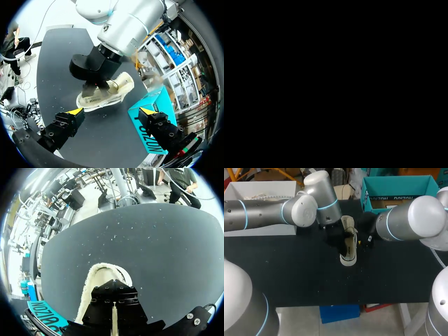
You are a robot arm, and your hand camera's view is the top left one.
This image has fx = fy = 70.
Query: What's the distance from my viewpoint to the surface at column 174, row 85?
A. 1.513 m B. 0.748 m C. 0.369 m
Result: A. 1.513 m
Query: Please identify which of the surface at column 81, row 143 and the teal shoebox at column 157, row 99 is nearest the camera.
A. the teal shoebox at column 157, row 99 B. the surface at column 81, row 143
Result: B. the surface at column 81, row 143
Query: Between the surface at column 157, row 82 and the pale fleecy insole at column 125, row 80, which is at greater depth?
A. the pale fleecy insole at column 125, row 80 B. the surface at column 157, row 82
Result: B. the surface at column 157, row 82
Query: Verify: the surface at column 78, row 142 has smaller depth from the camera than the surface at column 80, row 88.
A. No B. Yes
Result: B. Yes
